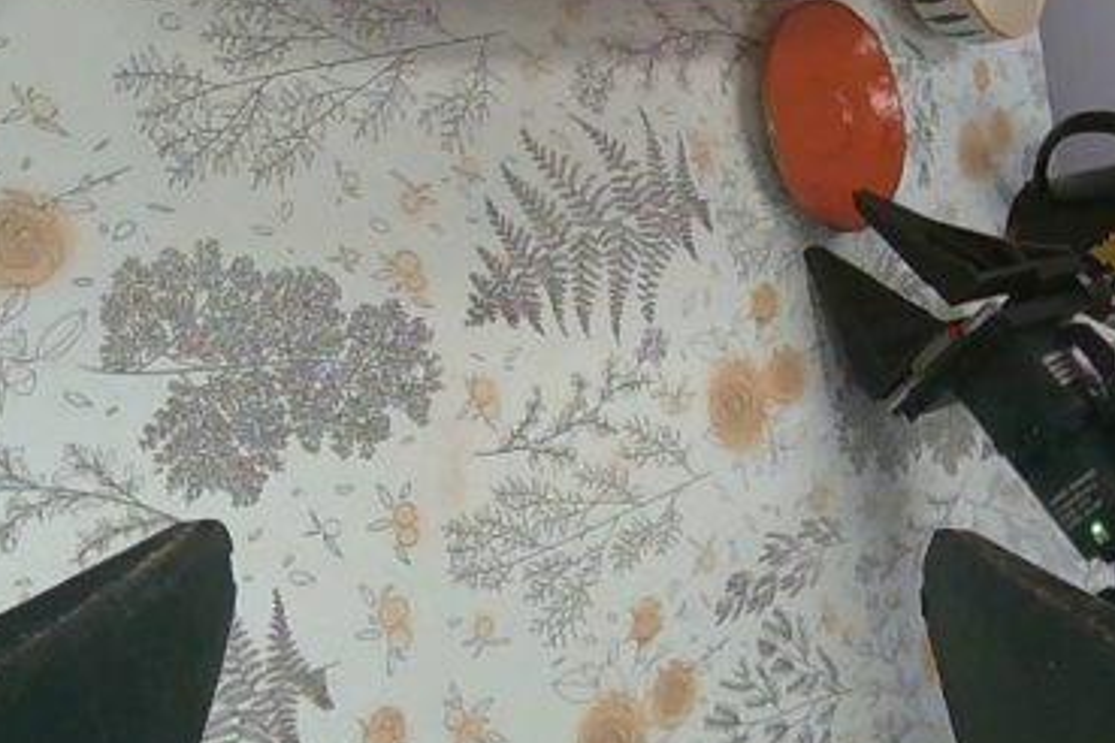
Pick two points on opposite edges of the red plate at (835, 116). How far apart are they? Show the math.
Physical size ≈ 11.9 cm
Edges: (812, 0), (857, 228)
Size in the image = √((857 - 812)² + (228 - 0)²) = 232 px
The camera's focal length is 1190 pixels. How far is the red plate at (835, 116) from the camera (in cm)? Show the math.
Depth = focal length × physical size / size in the image = 1190 × 11.9 / 232 = 61.0 cm
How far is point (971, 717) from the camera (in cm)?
13.3
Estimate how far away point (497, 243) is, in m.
0.485
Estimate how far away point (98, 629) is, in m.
0.110
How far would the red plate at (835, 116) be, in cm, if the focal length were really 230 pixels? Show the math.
Depth = focal length × physical size / size in the image = 230 × 11.9 / 232 = 11.8 cm
